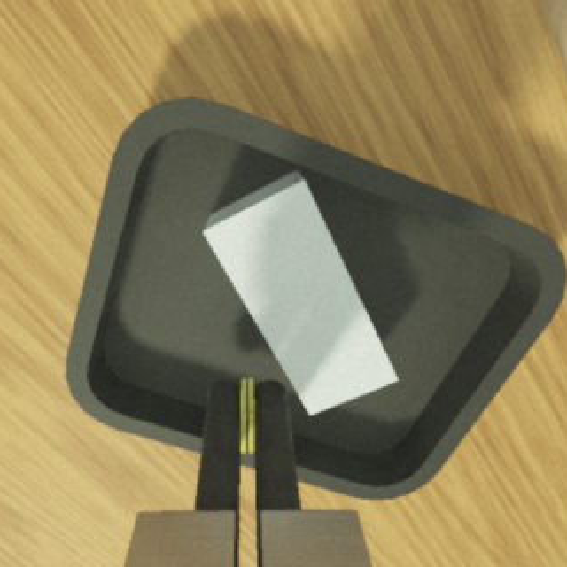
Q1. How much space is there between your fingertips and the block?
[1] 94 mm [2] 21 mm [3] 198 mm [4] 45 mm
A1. 4

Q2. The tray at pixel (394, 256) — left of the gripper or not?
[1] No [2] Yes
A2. 1

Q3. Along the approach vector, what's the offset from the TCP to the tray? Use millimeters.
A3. 14 mm

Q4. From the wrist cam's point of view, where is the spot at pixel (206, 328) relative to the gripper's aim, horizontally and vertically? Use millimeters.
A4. 15 mm left, then 18 mm up

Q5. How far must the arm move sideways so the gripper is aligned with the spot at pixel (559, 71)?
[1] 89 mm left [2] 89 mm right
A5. 2

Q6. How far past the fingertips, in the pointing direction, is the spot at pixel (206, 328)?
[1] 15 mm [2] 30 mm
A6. 1

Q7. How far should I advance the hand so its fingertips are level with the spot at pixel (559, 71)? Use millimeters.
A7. 18 mm

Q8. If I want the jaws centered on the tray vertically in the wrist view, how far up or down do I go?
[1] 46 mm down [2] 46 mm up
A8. 2

